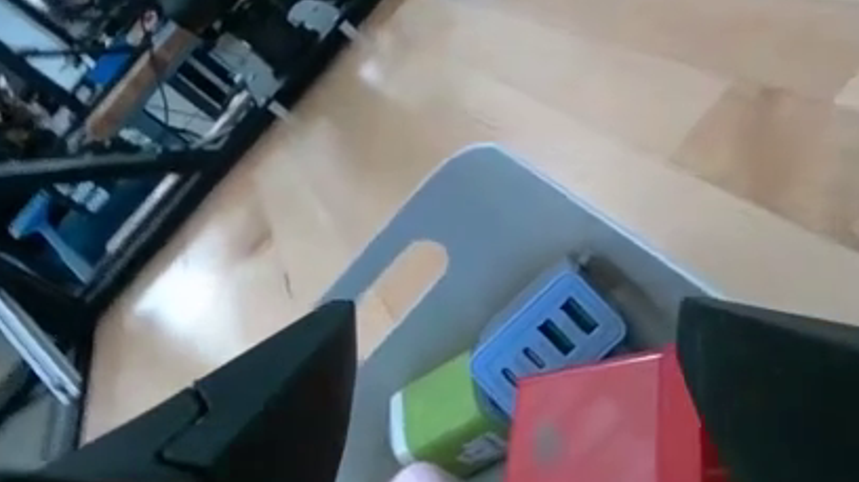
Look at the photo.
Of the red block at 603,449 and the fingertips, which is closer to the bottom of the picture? The red block at 603,449.
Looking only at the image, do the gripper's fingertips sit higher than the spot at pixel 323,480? Yes.
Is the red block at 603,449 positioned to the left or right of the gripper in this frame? Right.
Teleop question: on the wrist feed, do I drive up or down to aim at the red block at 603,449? Down.
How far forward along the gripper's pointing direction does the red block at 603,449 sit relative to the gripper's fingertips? 38 mm.
